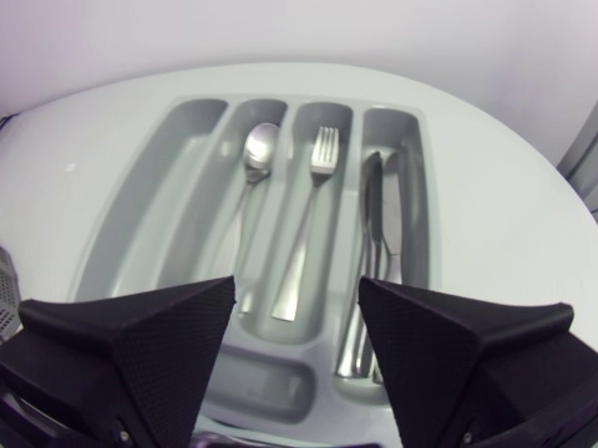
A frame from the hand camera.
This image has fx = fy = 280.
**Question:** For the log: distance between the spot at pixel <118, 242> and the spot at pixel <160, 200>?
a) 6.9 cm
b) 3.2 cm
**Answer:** a

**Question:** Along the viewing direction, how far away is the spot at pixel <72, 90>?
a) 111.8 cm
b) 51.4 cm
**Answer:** b

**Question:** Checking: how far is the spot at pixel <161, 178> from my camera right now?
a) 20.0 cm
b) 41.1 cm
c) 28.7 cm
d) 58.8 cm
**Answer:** c

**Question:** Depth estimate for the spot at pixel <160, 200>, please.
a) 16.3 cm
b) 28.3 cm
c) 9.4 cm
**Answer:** b

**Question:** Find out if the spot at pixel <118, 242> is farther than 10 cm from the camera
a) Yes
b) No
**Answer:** a

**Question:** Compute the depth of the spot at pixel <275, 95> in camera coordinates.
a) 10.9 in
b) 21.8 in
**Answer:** a

